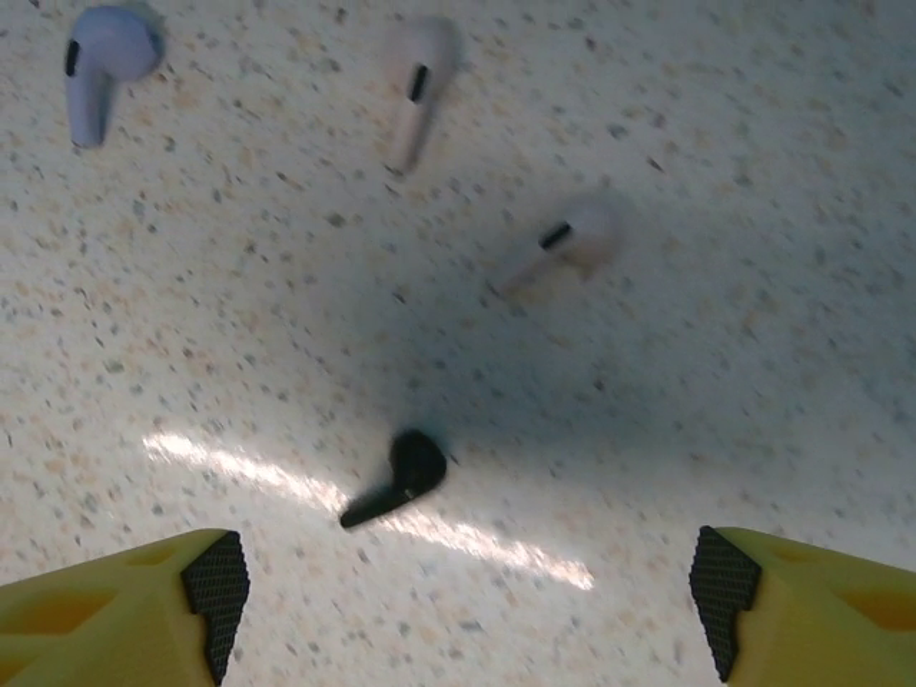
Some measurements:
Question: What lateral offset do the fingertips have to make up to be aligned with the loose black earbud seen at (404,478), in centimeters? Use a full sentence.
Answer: To line the gripper up with the loose black earbud seen at (404,478), it needs to move 1.5 centimeters to the left.

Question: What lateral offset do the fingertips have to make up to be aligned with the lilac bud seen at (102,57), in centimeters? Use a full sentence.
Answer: To line the gripper up with the lilac bud seen at (102,57), it needs to move 8.4 centimeters to the left.

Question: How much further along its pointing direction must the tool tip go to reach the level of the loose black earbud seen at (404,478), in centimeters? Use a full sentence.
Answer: To be level with the loose black earbud seen at (404,478), the gripper must still advance 3.8 centimeters.

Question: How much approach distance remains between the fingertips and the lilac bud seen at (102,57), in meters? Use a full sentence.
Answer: Measured along the approach axis, the fingertips are short of the lilac bud seen at (102,57) by 0.076 meters.

